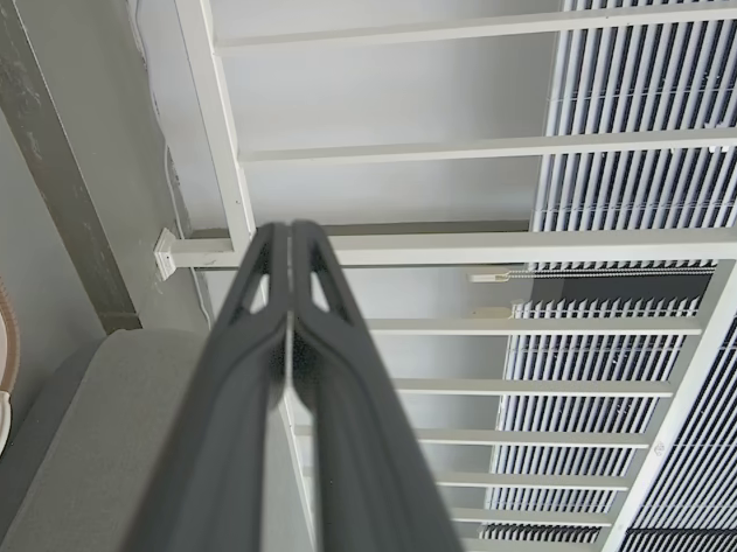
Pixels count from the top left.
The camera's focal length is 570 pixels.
Question: Which object lies further away from the lens, pixel (x=540, y=470) or pixel (x=457, y=281)?
Answer: Pixel (x=540, y=470)

Question: Pixel (x=533, y=83) closer than pixel (x=645, y=381)? Reply YES or NO.
Answer: YES

Question: Is the camera closer to pixel (x=537, y=270) than to pixel (x=445, y=379)? Reply YES or NO.
Answer: YES

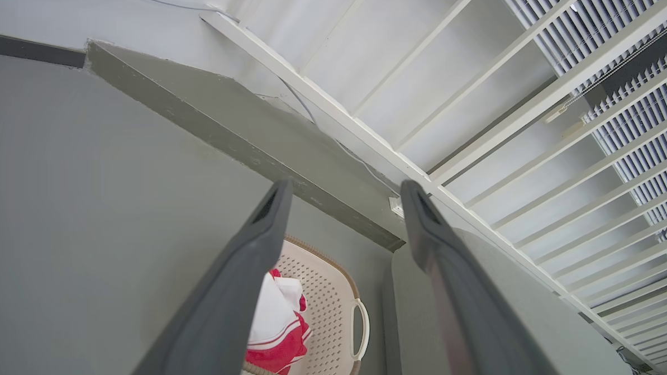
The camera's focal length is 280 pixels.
Question: Which object lies further away from the lens, pixel (x=639, y=259) or pixel (x=55, y=346)?
Answer: Pixel (x=639, y=259)

Question: Pixel (x=544, y=310) closer than pixel (x=333, y=181)? Reply YES or NO.
Answer: YES

Question: Is the camera closer to pixel (x=551, y=190) than to pixel (x=282, y=157)? Reply YES or NO.
Answer: NO

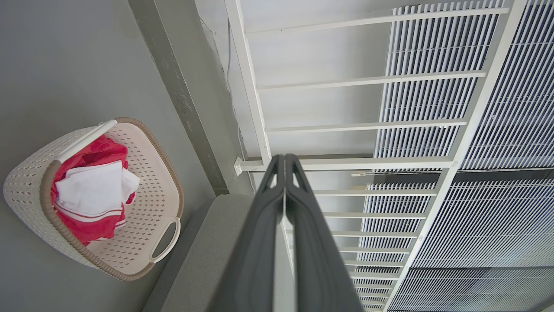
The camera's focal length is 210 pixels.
Question: Which object lies further away from the lens, pixel (x=42, y=236) or pixel (x=251, y=24)?
Answer: Pixel (x=251, y=24)

Question: Pixel (x=449, y=121) closer than pixel (x=460, y=236)? Reply YES or NO.
Answer: YES

Question: Is the camera closer to pixel (x=189, y=84) than to pixel (x=208, y=54)? Reply YES or NO.
Answer: YES

